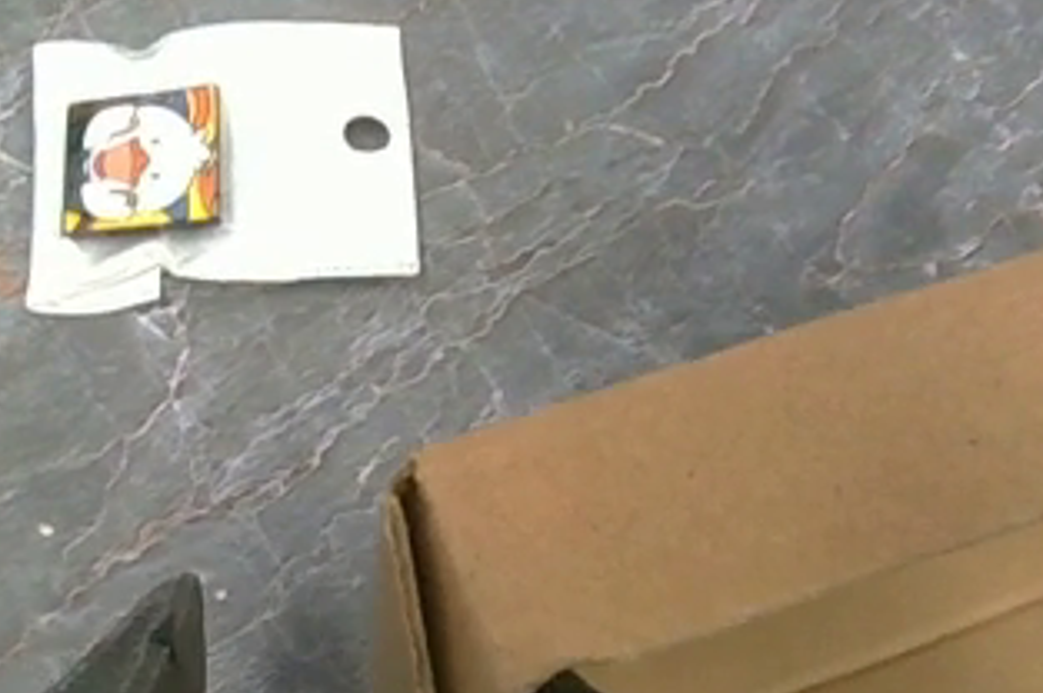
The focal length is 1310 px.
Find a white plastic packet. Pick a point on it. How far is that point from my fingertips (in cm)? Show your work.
Where the fingertips would meet: pixel (319, 617), depth ≈ 14.9 cm
White plastic packet: pixel (314, 168), depth ≈ 21.5 cm
Forward = object depth − fingertip depth = 21.5 − 14.9 = 6.6 cm
Right of the fingertips ≈ -0.2 cm
Down from the fingertips ≈ -6.5 cm
Straight-line distance = √(forward² + right² + down²) = √(6.6² + (-0.2)² + (-6.5)²) = 9.3 cm
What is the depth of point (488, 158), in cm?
22.3
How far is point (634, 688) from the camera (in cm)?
17.9
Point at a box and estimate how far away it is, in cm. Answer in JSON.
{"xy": [864, 551], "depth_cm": 11.0}
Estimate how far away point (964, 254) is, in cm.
21.4
